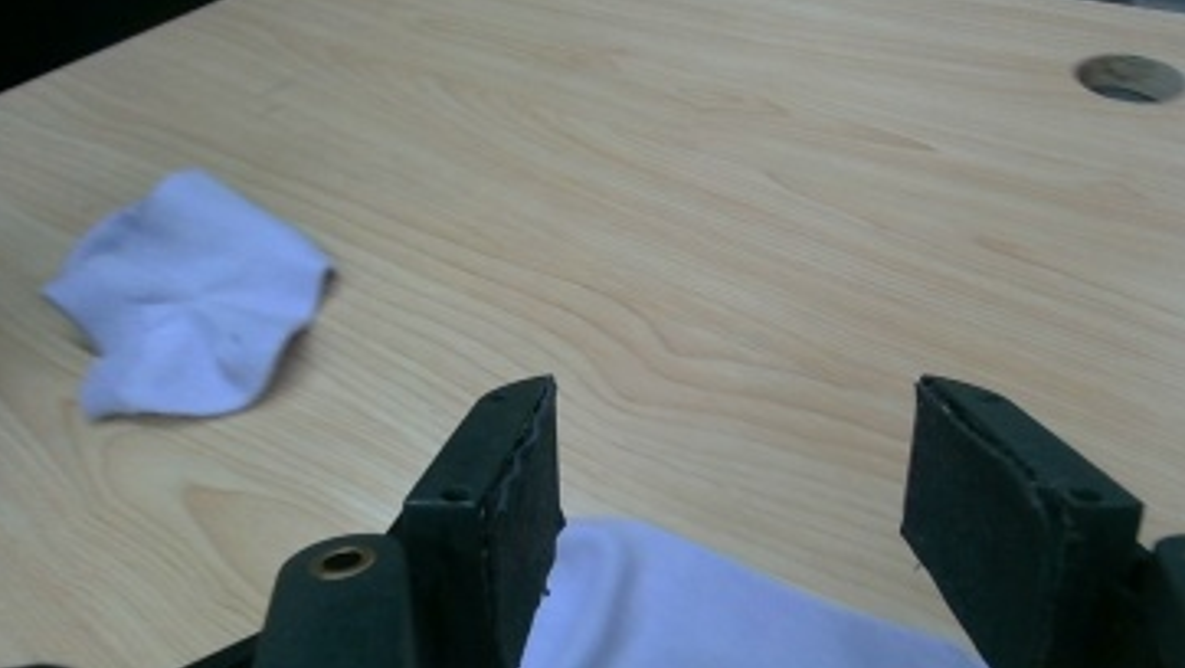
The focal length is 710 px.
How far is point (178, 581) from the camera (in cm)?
19.7
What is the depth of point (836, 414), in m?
0.220
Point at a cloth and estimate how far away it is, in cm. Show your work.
Pixel: (188, 283)
Endpoints: (100, 418), (247, 201)
Size in the image = √((247 − 100)² + (418 − 201)²) = 262 px
True size ≈ 10.0 cm
Depth = focal length × true size / size in the image = 710 × 10.0 / 262 = 27.1 cm
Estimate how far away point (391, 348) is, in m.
0.252
